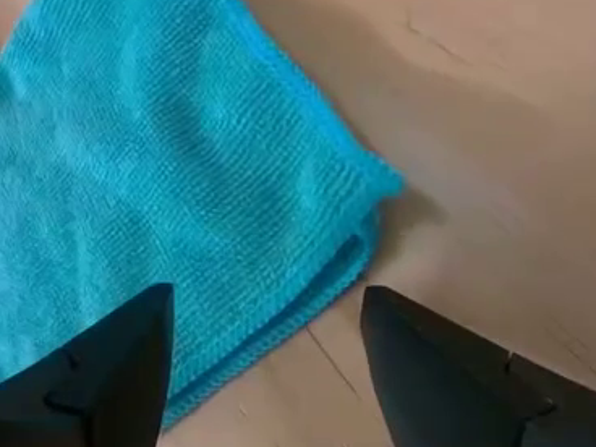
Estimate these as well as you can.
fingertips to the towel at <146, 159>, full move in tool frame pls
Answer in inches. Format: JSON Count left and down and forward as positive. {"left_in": 1.3, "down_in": -0.8, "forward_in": 1.9}
